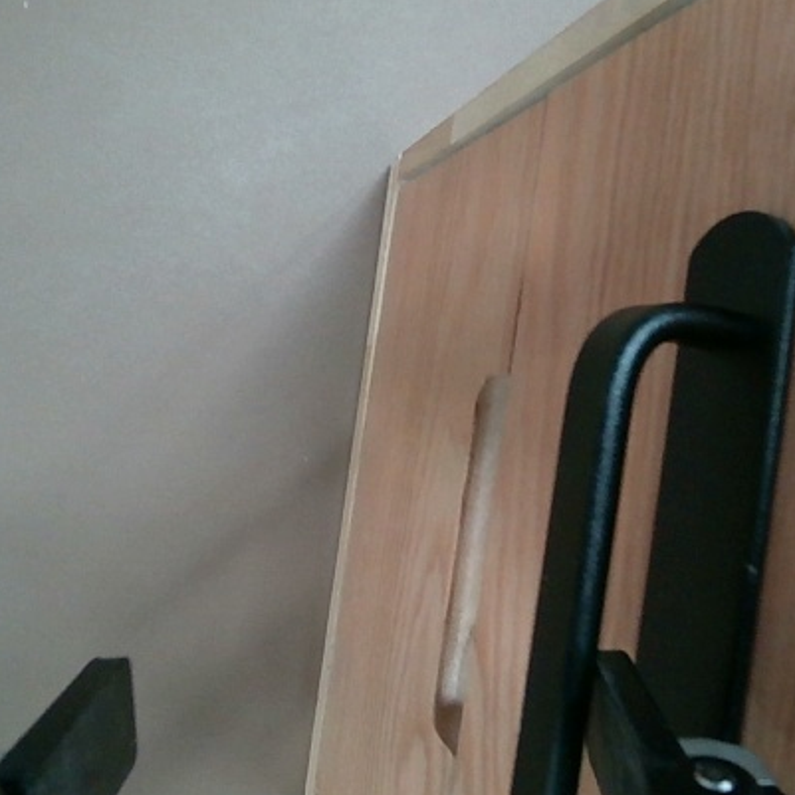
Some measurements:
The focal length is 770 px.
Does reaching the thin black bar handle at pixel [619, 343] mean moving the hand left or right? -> Right
